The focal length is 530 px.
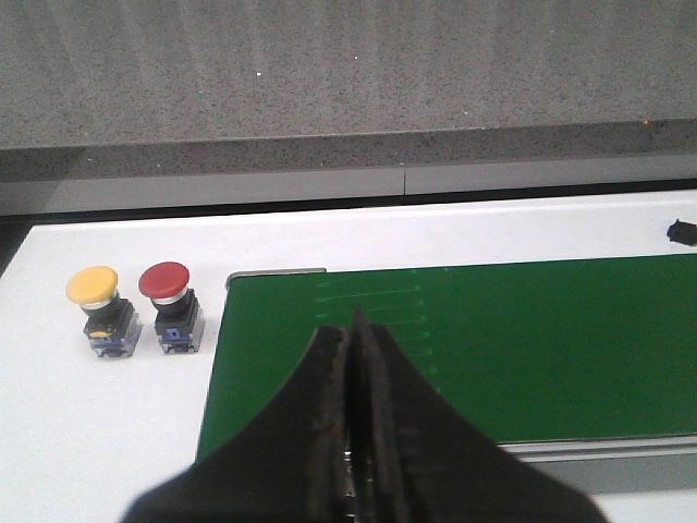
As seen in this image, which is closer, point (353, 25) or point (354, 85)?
point (354, 85)

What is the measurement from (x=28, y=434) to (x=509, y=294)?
374 millimetres

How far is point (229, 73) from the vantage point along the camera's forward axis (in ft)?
2.143

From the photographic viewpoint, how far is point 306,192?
0.594 metres

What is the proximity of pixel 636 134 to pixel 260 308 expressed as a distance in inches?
16.37

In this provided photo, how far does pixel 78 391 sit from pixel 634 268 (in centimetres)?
44.8

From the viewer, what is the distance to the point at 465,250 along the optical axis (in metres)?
0.543

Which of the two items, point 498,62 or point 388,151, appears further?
point 498,62

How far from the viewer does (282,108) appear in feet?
1.911

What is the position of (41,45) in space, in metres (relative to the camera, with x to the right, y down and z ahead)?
(-0.423, -0.264, 0.740)

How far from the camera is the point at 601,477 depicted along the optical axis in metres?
0.339

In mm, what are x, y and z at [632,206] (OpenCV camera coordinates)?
(307, -34, 585)

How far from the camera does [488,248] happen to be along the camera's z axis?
21.38 inches

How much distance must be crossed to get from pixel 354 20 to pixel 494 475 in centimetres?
79.3

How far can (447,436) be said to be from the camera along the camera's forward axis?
7.1 cm

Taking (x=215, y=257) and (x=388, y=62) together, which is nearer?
(x=215, y=257)

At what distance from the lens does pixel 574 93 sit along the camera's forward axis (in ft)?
1.908

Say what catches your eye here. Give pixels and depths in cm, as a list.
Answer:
- red button (172, 306): 42.2 cm
